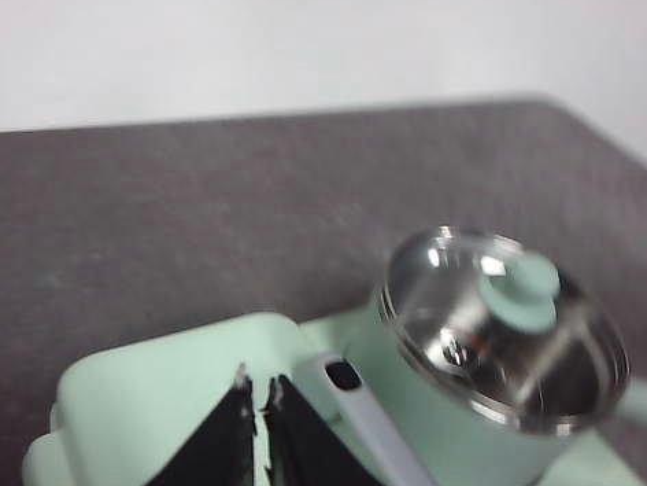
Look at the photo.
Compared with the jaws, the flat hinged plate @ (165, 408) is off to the left.
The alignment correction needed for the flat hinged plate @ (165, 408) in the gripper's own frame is 5.7 cm to the left and 14.1 cm down.
